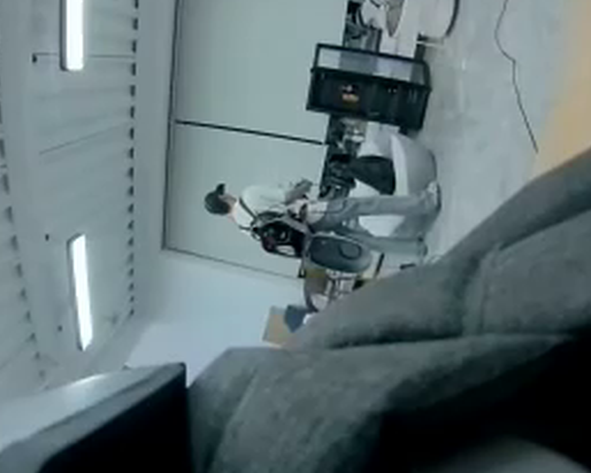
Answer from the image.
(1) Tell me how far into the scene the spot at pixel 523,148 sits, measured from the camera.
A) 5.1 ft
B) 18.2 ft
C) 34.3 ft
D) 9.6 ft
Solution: A)
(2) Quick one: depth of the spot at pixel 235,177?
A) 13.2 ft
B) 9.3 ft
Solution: A)
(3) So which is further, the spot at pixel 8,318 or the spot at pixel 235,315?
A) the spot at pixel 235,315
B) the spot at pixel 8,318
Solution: A)
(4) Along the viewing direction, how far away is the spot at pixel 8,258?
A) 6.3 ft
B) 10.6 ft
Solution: A)
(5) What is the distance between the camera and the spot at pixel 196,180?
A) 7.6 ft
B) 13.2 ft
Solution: B)
